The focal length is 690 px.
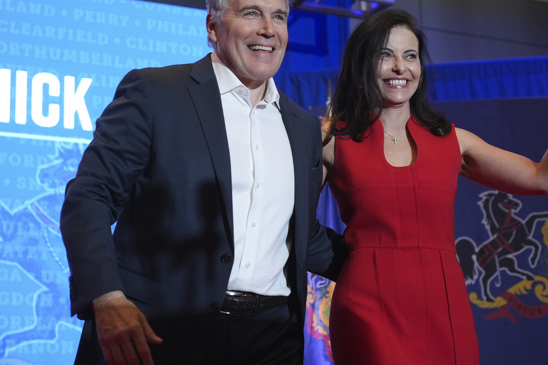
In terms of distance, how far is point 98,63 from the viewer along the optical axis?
401cm

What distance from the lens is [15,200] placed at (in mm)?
3753

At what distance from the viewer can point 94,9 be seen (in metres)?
4.08

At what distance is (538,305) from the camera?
4.50 m

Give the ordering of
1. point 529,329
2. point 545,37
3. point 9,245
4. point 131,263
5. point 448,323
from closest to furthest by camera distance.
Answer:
point 131,263 < point 448,323 < point 9,245 < point 529,329 < point 545,37

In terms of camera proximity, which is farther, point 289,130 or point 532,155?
point 532,155

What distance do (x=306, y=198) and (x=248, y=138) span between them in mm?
211

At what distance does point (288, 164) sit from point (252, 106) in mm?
187

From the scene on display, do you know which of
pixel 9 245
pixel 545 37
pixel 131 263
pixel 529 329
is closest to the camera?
pixel 131 263

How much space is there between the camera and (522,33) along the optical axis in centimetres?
775

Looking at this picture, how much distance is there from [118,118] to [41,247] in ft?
8.11

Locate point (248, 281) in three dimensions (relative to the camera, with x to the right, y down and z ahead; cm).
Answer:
(-6, 23, 162)

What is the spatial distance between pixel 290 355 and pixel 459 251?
313 centimetres

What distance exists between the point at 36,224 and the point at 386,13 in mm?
2413

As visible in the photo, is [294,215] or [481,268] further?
[481,268]

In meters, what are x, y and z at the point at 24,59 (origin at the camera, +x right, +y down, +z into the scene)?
(-1.37, -0.68, 3.86)

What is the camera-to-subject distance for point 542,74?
570 centimetres

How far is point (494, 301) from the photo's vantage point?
4.52 metres

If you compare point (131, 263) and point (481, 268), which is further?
point (481, 268)

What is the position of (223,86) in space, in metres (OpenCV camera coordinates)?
(-0.13, -0.25, 1.78)

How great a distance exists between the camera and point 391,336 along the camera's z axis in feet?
6.21

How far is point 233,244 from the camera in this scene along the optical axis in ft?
5.17

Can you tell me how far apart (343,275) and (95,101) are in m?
2.41
